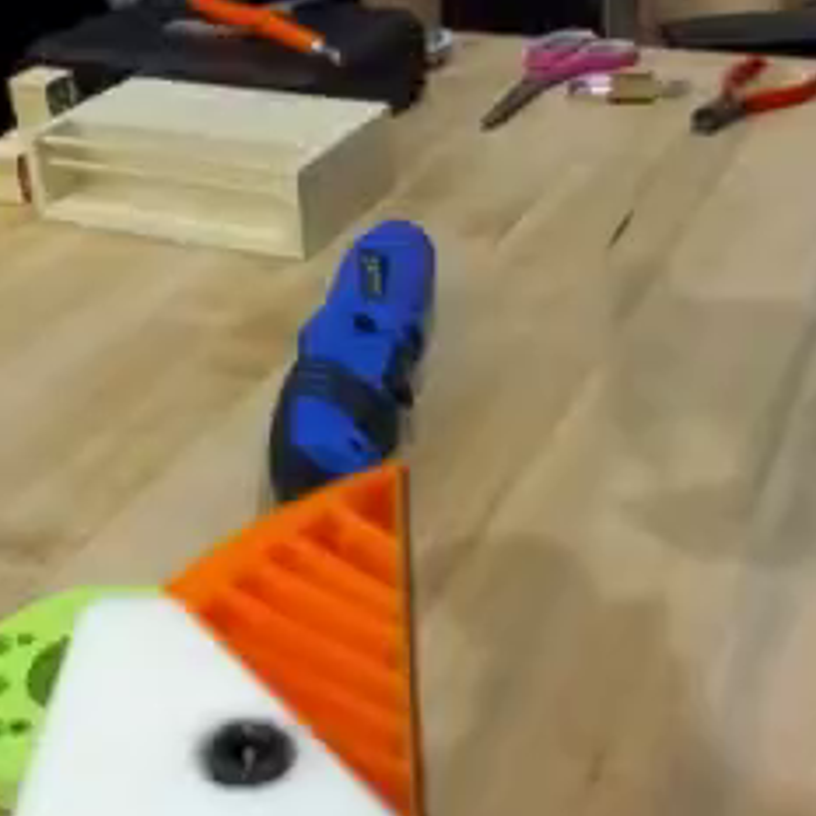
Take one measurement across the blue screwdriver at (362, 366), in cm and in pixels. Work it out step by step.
Actual size: about 5.1 cm
Edges: (296, 346), (413, 381)
Apparent size = sqrt((413 - 296)^2 + (381 - 346)^2) = 122 px
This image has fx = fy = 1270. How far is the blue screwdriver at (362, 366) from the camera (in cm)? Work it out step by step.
Depth = focal length * actual size / apparent size = 1270 * 5.1 / 122 = 53.1 cm
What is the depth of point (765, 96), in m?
0.848
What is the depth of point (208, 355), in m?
0.608
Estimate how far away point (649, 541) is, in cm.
47.0
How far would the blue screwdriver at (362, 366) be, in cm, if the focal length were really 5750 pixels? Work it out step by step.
Depth = focal length * actual size / apparent size = 5750 * 5.1 / 122 = 240.4 cm
